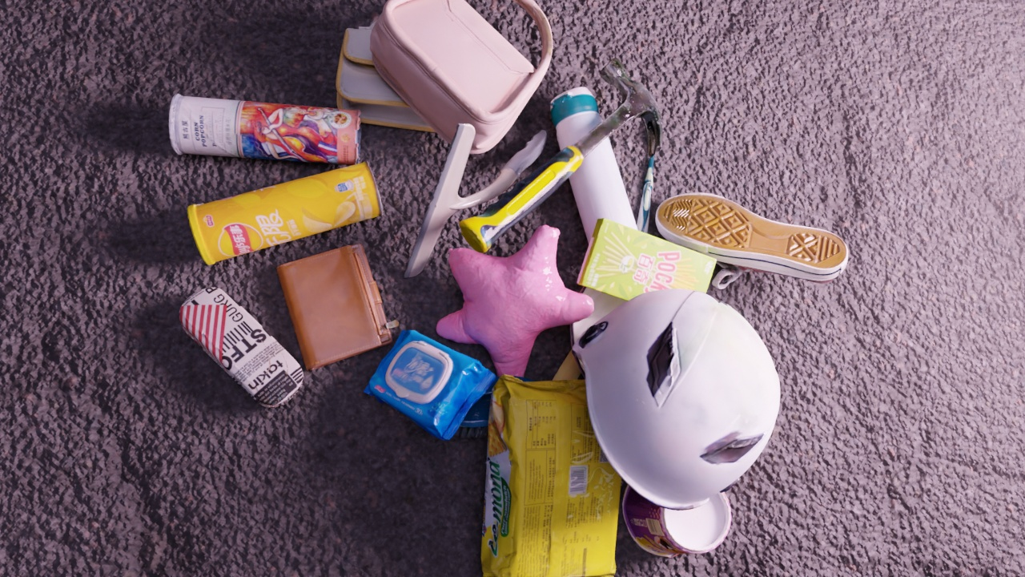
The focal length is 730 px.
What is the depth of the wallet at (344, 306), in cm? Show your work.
Opposite edges: (324, 252), (354, 355)
Physical size across the view: about 12.8 cm
Size in pixels = sqrt((354 - 324)^2 + (355 - 252)^2) = 107 px
Distance from the camera = focal length * physical size / size in pixels = 730 * 12.8 / 107 = 87.3 cm
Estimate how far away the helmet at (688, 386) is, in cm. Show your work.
Opposite edges: (676, 289), (676, 508)
Physical size across the view: about 23.1 cm
Size in pixels = 508 - 289 = 219 px
Distance from the camera = focal length * physical size / size in pixels = 730 * 23.1 / 219 = 77.0 cm
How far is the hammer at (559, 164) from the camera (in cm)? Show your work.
Opposite edges: (640, 83), (481, 251)
Physical size across the view: about 27.7 cm
Size in pixels = sqrt((640 - 481)^2 + (251 - 83)^2) = 231 px
Distance from the camera = focal length * physical size / size in pixels = 730 * 27.7 / 231 = 87.5 cm
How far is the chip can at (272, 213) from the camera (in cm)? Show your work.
Opposite edges: (193, 236), (376, 185)
Physical size across the view: about 22.5 cm
Size in pixels = sqrt((376 - 193)^2 + (236 - 185)^2) = 190 px
Distance from the camera = focal length * physical size / size in pixels = 730 * 22.5 / 190 = 86.4 cm
